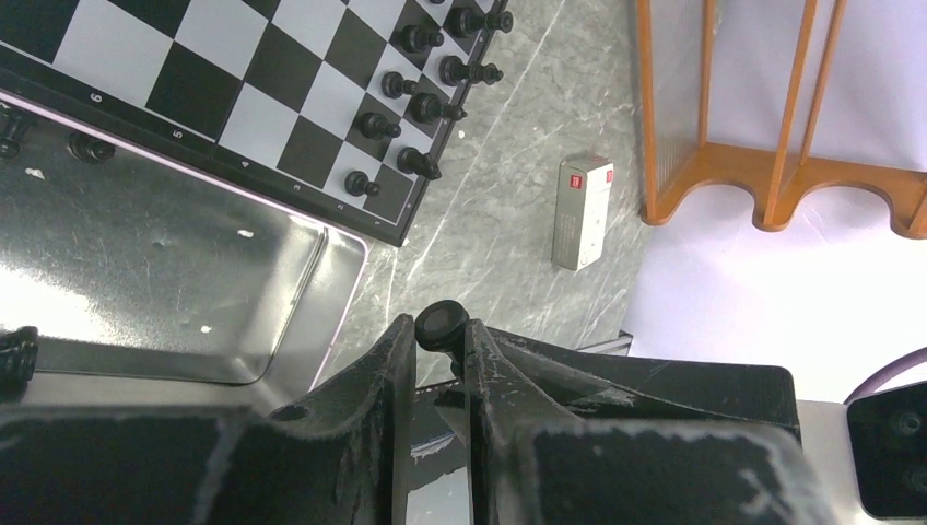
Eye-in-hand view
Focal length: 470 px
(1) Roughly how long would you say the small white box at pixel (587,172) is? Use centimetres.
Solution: Maybe 12.1 cm.
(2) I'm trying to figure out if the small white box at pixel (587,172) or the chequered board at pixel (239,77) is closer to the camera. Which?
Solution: The chequered board is the nearer one.
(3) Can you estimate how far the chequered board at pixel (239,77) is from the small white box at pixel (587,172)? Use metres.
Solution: It's about 0.336 m.
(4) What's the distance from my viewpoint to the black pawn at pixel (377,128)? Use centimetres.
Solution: That's 28.0 cm.
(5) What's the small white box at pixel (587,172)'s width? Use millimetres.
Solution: The small white box at pixel (587,172): about 55 mm.
